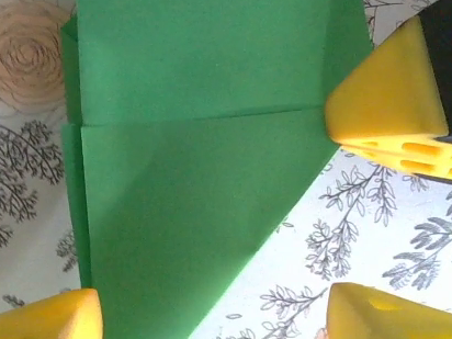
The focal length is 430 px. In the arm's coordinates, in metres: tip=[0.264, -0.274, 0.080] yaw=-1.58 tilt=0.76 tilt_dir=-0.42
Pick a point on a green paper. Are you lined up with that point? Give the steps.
Green paper: pixel (221, 26)
Spot straight below the gripper: (170, 293)
Gap right in the image ~ 0.013 m
Gap up in the image ~ 0.084 m
Image right, in the arm's axes = (cos(yaw), sin(yaw)) = (cos(-1.58), sin(-1.58)) = (-0.009, -1.000)
Image up, in the arm's axes = (-sin(yaw), cos(yaw)) = (1.000, -0.009)
Move = gap right * image right + gap up * image up = 0.013 * (-0.009, -1.000) + 0.084 * (1.000, -0.009) = (0.084, -0.014) m
Target = tip + move = (0.264, -0.274) + (0.084, -0.014) = (0.348, -0.288) m
Length of the move = sqrt(0.084**2 + (-0.014)**2) = 0.085 m
Lined up (within 0.02 m)? 0.085 >= 0.02, so no
